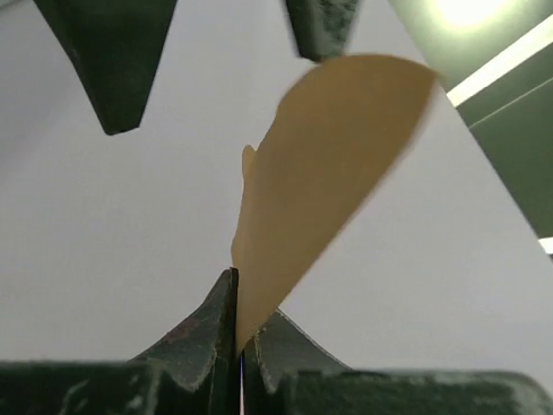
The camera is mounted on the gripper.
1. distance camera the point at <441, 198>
Estimated at 731 mm.
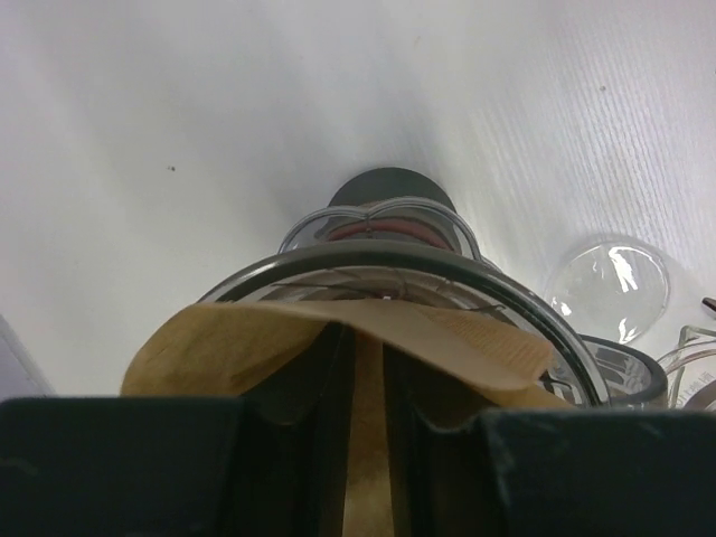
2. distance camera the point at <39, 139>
Estimated at 292 mm.
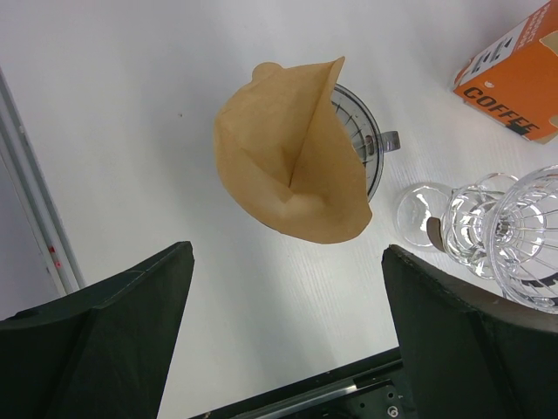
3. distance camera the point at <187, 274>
Estimated at 145 mm.
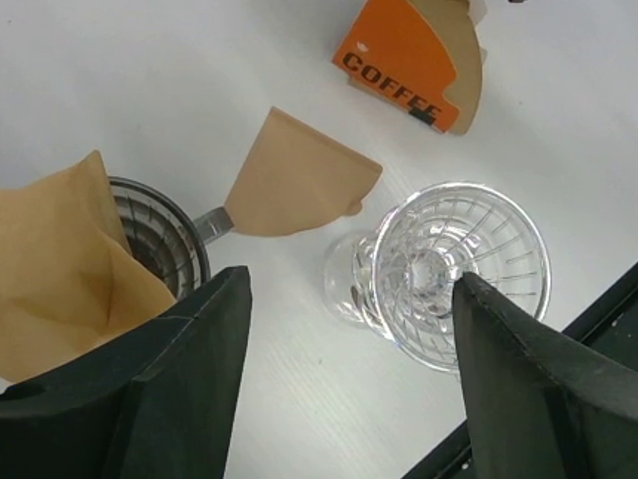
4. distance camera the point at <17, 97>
Estimated at 484 mm.
